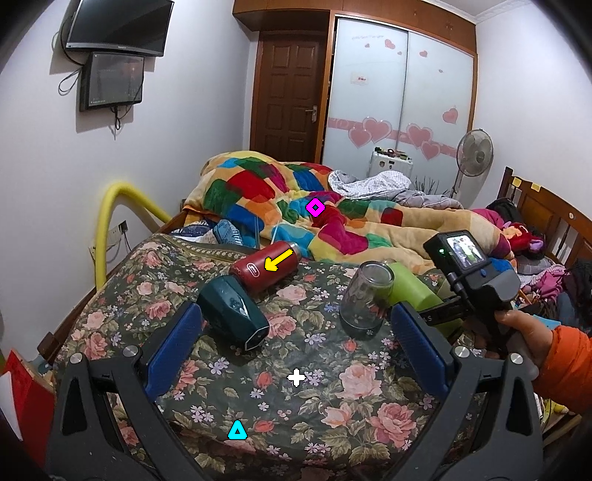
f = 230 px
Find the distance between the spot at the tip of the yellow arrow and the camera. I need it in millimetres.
346 mm
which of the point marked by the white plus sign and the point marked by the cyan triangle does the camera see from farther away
the point marked by the white plus sign
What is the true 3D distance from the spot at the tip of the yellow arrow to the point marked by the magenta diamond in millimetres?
537 mm
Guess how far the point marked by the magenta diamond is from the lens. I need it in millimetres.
846 mm
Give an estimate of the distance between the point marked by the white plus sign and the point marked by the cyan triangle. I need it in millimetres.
99 mm
